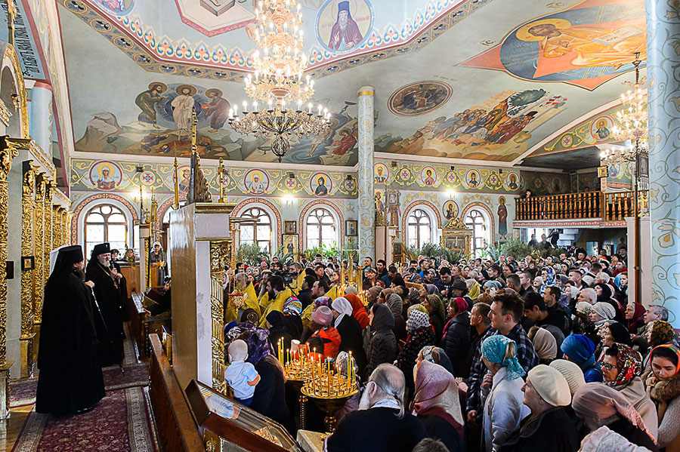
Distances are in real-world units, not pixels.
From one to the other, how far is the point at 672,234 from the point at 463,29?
7.86 metres

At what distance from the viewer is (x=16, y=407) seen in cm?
443

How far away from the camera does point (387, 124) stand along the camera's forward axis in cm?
1553

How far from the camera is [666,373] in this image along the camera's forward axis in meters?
2.66

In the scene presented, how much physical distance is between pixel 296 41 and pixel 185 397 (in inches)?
296

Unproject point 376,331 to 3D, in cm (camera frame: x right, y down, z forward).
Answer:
(36, 104, 429)

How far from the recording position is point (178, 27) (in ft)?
36.5

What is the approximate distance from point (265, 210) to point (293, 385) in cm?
1286

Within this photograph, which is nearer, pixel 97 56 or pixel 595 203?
pixel 97 56

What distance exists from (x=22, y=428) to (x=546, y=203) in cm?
1930

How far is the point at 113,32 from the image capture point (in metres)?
9.92

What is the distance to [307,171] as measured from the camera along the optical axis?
16969 mm

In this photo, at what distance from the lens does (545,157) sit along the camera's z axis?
19578 mm

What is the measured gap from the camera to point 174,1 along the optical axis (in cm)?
1066

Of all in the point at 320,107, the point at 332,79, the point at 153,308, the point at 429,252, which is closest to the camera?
the point at 153,308

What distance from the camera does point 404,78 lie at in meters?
13.0

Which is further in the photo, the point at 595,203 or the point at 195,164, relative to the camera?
the point at 595,203

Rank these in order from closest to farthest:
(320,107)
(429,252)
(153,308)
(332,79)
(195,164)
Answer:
(195,164) < (153,308) < (320,107) < (332,79) < (429,252)

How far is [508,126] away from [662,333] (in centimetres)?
1476

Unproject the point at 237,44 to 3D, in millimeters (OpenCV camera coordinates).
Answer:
(-2785, -4953, 11906)

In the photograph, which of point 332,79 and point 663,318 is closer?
point 663,318

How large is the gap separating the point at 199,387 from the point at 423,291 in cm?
391

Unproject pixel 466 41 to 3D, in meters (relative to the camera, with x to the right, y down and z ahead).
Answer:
(3.21, -4.69, 11.10)
